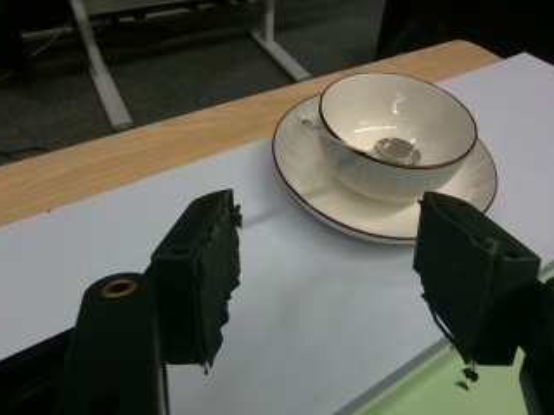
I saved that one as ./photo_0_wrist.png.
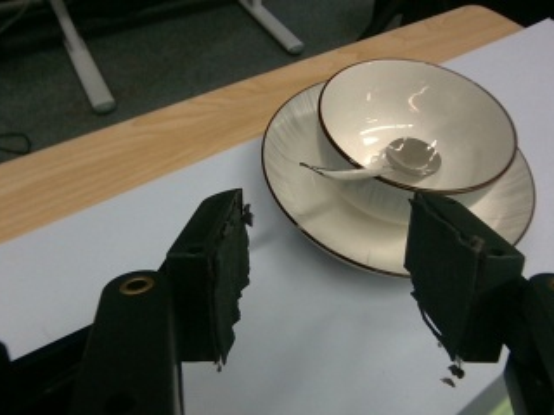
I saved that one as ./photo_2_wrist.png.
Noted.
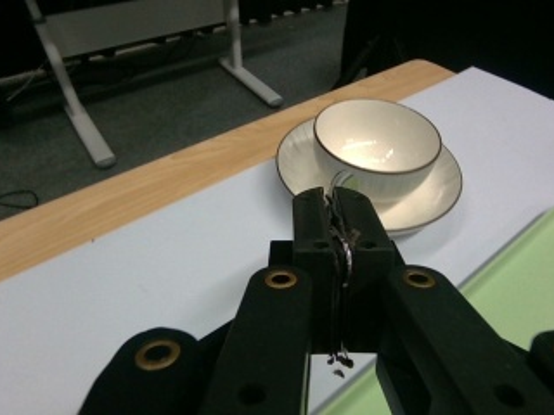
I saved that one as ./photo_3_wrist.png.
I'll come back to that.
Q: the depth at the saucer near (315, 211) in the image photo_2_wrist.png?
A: It's about 24.9 cm away.
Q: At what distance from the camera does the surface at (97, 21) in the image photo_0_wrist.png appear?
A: Estimated at 172.4 cm.
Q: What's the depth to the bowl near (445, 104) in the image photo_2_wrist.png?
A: Roughly 24.3 cm from the viewpoint.
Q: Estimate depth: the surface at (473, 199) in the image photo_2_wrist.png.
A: Approximately 19.1 cm.
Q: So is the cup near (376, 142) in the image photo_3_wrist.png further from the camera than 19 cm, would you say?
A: Yes.
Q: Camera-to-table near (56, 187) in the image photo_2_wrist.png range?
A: Approximately 29.5 cm.
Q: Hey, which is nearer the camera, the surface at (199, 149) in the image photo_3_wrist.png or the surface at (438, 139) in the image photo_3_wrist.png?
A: The closer one is the surface at (438, 139) in the image photo_3_wrist.png.
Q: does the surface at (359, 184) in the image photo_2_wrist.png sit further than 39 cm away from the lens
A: No.
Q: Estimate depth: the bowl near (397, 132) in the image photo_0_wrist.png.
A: The depth is 31.2 cm.
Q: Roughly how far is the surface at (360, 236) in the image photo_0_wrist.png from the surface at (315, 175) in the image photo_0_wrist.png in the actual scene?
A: Roughly 8.1 cm.
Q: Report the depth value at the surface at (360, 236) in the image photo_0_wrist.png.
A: I'd say 25.3 cm.
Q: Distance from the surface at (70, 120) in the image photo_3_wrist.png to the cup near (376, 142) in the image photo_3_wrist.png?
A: Around 159.7 cm, point to point.
